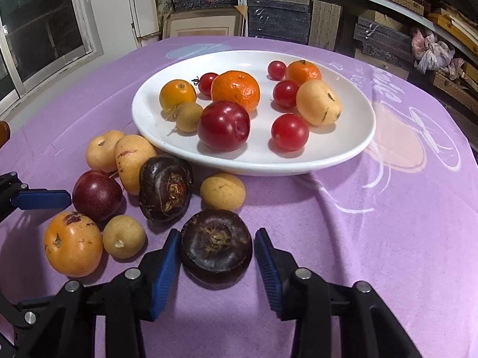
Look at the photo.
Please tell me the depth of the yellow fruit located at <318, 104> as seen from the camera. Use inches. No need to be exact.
Estimated at 6 inches.
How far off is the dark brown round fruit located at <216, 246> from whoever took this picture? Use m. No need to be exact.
I'd say 0.11 meters.
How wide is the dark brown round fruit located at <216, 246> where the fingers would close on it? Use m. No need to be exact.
The dark brown round fruit located at <216, 246>: about 0.04 meters.
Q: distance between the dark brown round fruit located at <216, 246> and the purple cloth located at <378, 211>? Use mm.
It comes to 134 millimeters.
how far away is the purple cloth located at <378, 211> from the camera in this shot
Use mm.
It's about 131 millimeters away.
